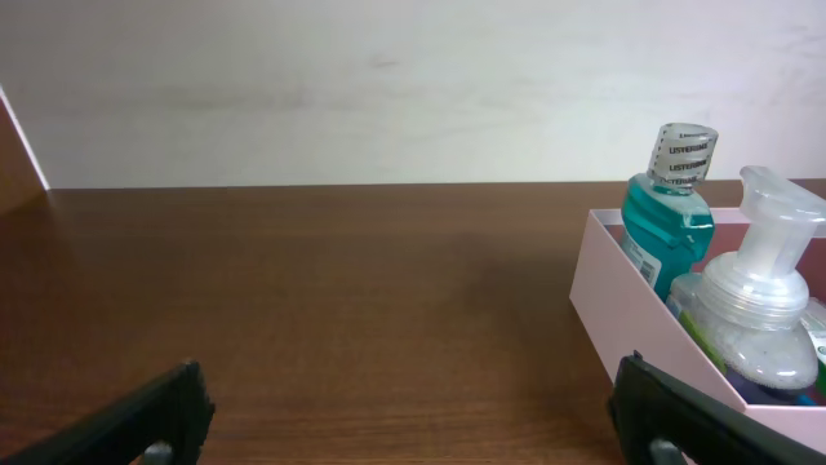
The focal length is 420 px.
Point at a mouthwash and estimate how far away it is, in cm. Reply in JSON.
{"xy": [666, 212], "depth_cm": 26.1}
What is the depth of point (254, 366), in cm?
32.2
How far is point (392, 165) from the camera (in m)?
0.619
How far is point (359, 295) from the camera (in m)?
0.396
